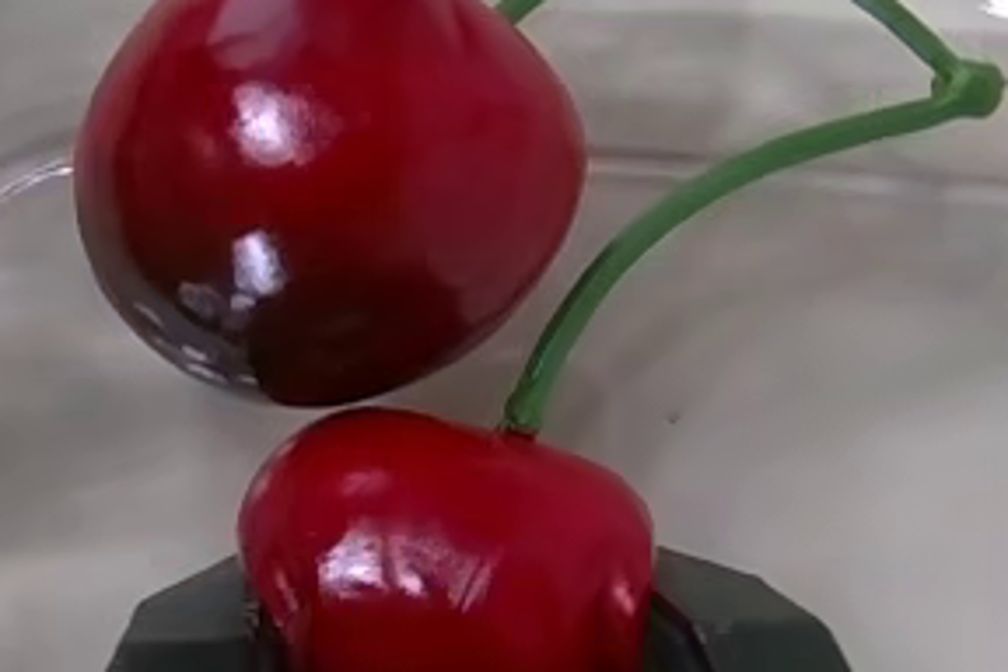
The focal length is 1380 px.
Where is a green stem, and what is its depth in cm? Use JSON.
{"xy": [964, 89], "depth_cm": 10.2}
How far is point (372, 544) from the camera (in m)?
0.08
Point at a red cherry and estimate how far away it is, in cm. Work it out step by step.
Position in the image: (327, 159)
Edges: (127, 38), (508, 311)
Size in the image = √((508 - 127)² + (311 - 38)²) = 469 px
Real size ≈ 3.0 cm
Distance from the camera = focal length · real size / size in the image = 1380 · 3.0 / 469 = 8.8 cm
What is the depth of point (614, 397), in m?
0.10
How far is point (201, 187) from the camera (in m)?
0.08
